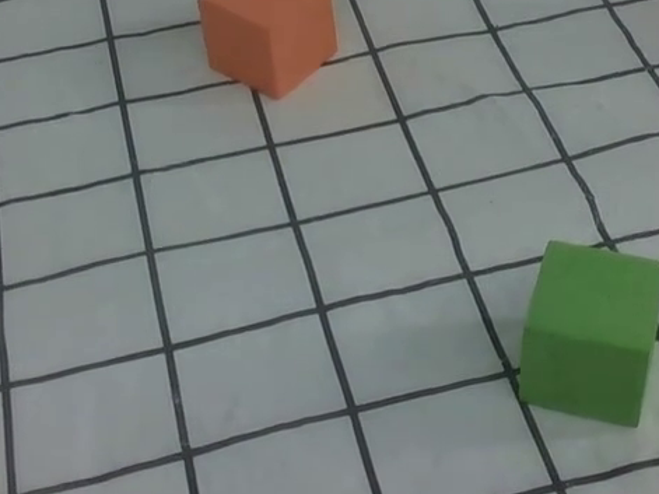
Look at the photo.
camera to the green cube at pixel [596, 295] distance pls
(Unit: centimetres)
34.7 centimetres
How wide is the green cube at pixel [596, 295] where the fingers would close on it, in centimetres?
3.4 centimetres
